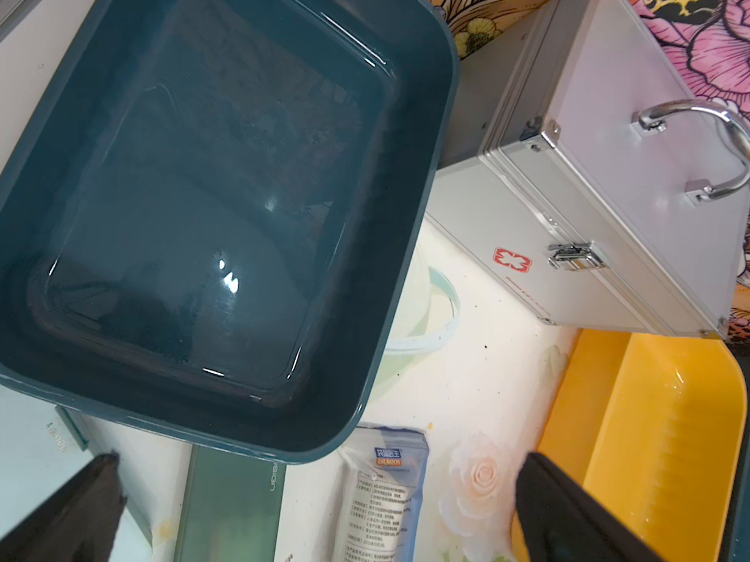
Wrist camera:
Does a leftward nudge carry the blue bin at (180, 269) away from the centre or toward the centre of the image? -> Away from the centre
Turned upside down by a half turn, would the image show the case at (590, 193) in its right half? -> No
